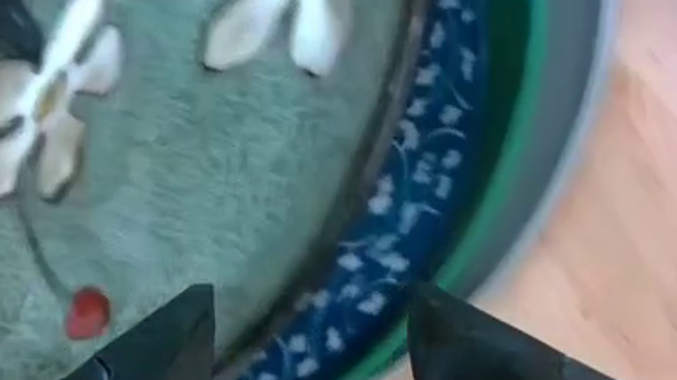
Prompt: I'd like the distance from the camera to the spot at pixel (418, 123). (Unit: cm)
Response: Estimated at 14.7 centimetres.

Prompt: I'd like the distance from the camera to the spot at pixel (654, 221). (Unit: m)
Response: I'd estimate 0.158 metres.

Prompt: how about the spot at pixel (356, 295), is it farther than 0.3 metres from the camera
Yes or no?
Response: No.

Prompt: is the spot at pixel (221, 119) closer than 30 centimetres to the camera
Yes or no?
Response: Yes.

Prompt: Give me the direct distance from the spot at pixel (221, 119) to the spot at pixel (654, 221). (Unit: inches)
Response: The distance is about 4.9 inches.

